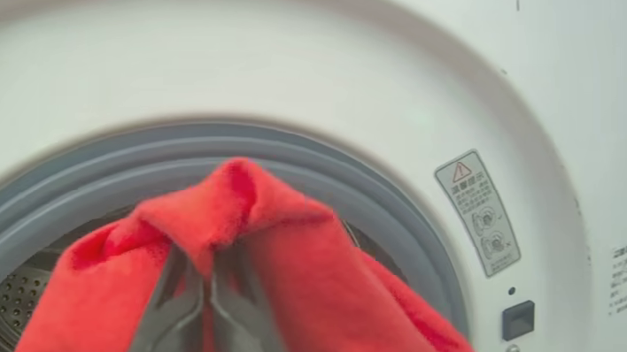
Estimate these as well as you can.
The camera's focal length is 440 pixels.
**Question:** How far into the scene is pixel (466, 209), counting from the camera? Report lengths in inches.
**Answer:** roughly 10.4in

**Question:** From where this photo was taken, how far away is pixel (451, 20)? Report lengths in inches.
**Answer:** roughly 8.4in

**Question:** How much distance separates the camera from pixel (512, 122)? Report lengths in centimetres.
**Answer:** roughly 25.1cm

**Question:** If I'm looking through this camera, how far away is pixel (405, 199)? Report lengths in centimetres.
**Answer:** roughly 24.8cm

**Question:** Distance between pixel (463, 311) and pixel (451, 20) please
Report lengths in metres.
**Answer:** roughly 0.170m

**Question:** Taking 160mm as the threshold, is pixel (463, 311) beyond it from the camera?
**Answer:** yes

